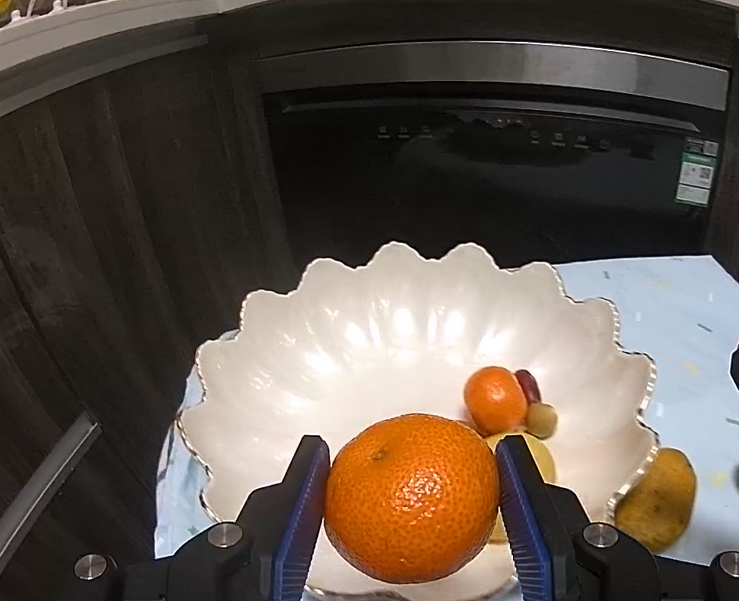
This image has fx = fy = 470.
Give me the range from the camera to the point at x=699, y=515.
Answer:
Close to 21.6 cm.
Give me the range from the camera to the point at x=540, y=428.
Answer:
Close to 27.6 cm.
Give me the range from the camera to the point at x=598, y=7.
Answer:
Close to 38.4 cm.
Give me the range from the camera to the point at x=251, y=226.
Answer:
Close to 69.8 cm.
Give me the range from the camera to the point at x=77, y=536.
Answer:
Close to 40.4 cm.
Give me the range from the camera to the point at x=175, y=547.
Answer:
Close to 24.0 cm.
